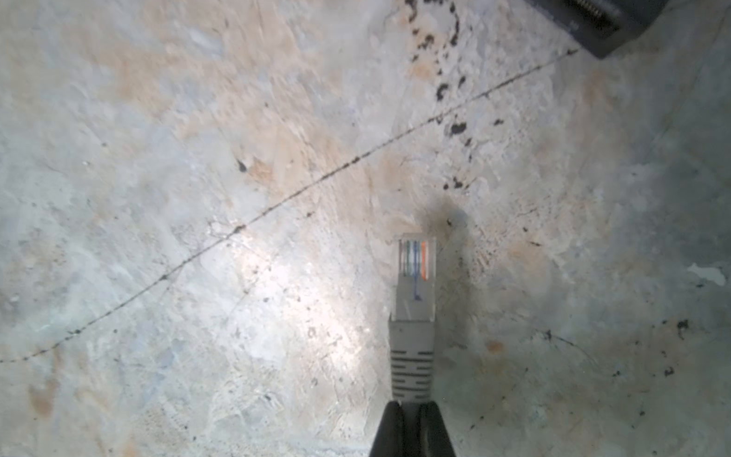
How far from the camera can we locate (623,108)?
8.2 cm

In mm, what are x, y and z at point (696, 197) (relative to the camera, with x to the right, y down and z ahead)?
(96, -9, 79)

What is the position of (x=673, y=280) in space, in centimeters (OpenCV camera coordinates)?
(9.3, 1.4, 8.2)

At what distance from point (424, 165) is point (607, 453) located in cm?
10.6

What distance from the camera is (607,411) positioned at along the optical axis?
0.294ft

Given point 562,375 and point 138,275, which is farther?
point 138,275

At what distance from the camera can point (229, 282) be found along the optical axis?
11.5 centimetres

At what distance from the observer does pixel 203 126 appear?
11.1 centimetres

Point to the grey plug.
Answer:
[415, 303]

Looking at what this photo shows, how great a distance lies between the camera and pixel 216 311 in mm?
117

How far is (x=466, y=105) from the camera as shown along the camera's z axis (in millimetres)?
92

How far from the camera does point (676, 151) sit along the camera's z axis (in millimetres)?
79

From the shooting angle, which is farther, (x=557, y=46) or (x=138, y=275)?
(x=138, y=275)

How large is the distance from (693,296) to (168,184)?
0.559 ft

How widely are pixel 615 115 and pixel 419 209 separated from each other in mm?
62

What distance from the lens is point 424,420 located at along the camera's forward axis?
80 millimetres

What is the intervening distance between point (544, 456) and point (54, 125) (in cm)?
19.5
